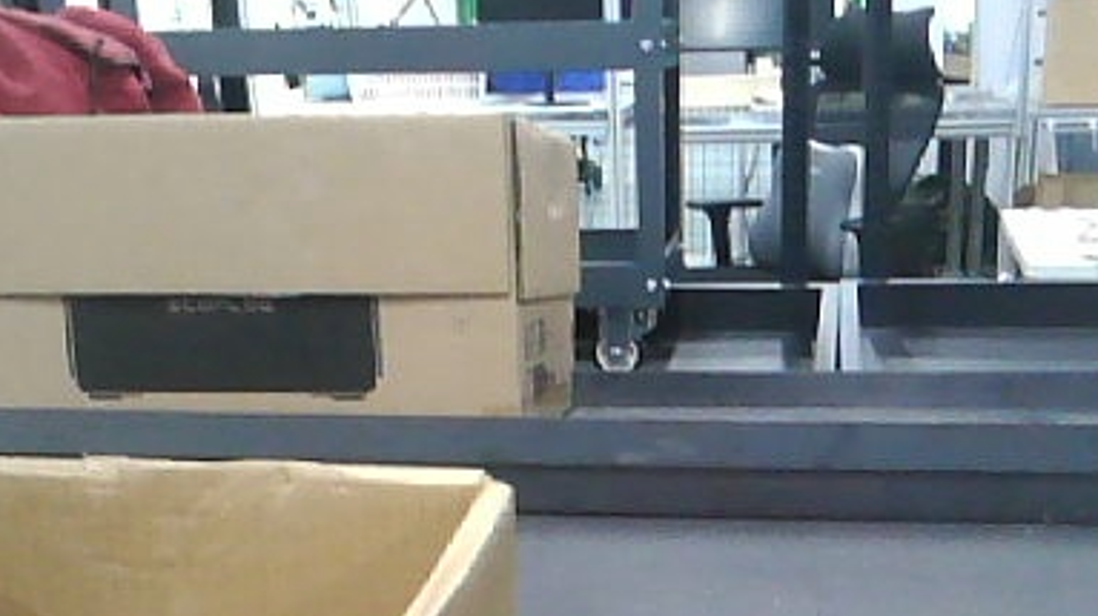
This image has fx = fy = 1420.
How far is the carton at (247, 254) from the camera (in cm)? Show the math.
Actual size ≈ 22.4 cm
Edge pixels: (247, 118), (247, 408)
Size in the image = 408 - 118 = 290 px
Depth = focal length · actual size / size in the image = 1420 · 22.4 / 290 = 109.7 cm
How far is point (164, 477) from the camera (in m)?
0.61
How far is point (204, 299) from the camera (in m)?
1.11
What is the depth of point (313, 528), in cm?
61.1
